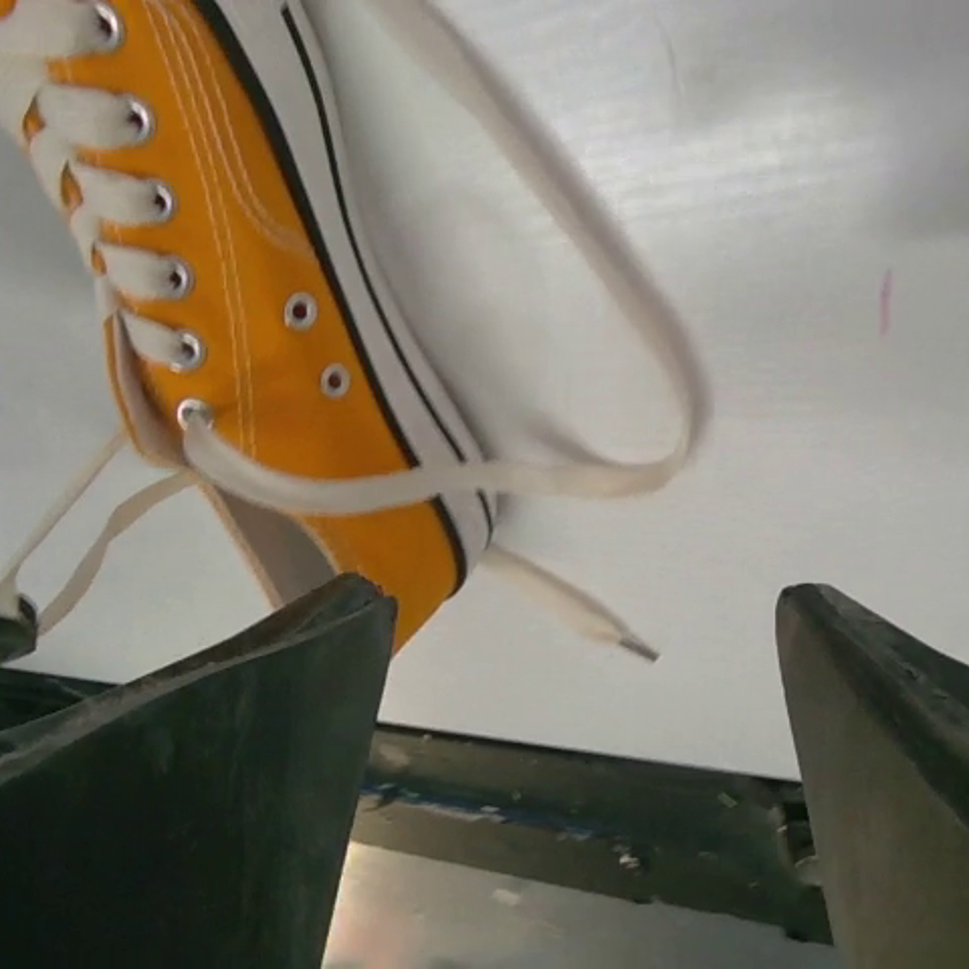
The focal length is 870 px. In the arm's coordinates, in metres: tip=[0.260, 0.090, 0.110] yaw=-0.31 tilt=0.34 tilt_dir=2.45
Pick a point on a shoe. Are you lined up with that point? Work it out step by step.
Shoe: pixel (164, 105)
Spot straight below the gripper: (709, 295)
Error right in the picture ≈ -0.110 m
Error up in the picture ≈ 0.049 m
Picture right, in the arm's axes = (cos(yaw), sin(yaw)) = (cos(-0.31), sin(-0.31)) = (0.952, -0.305)
Picture up, in the arm's axes = (-sin(yaw), cos(yaw)) = (0.305, 0.952)
Move = error right × picture right + error up × picture up = -0.110 × (0.952, -0.305) + 0.049 × (0.305, 0.952) = (-0.090, 0.080) m
Goal = tip + move = (0.260, 0.090) + (-0.090, 0.080) = (0.170, 0.170) m
Distance to move = √((-0.090)² + 0.080²) = 0.120 m
Lined up (within 0.02 m)? 0.120 ≥ 0.02, so no
